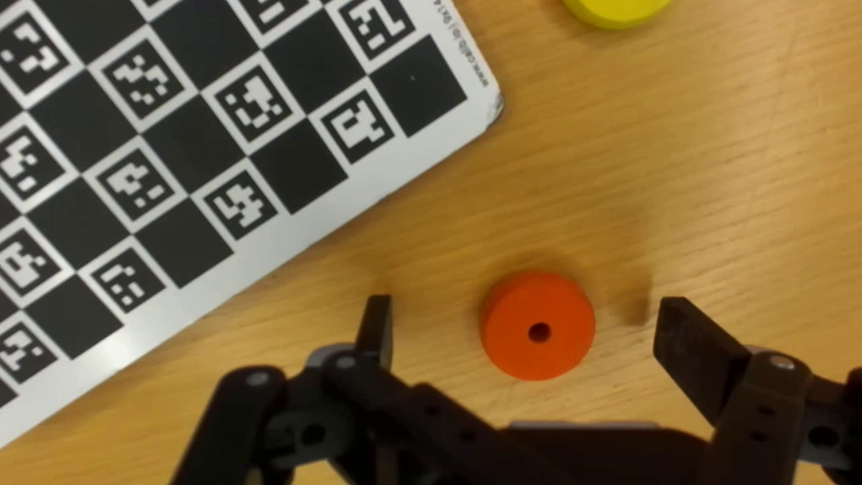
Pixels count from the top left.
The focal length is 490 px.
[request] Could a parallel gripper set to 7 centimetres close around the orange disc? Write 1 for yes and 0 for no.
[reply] 1
